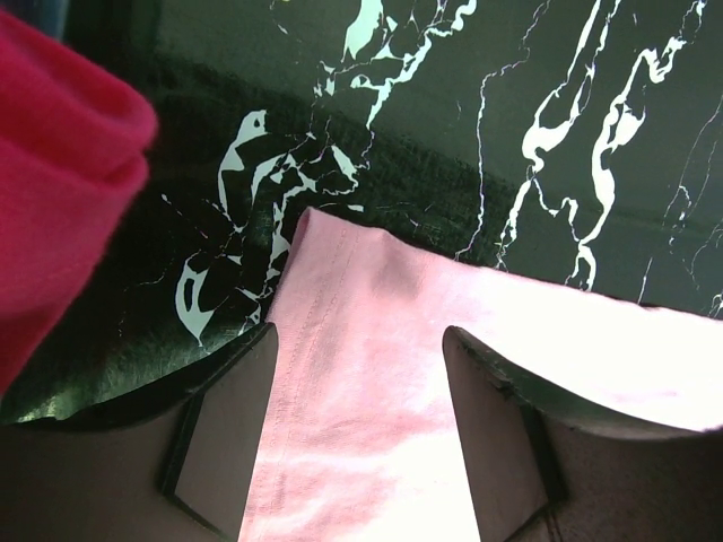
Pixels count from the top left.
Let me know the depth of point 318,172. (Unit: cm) 15.0 cm
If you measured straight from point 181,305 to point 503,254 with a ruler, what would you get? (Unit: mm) 131 mm
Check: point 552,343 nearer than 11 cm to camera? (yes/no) No
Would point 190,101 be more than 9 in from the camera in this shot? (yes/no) No
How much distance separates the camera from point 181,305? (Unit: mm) 147 mm
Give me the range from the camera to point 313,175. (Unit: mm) 150 mm
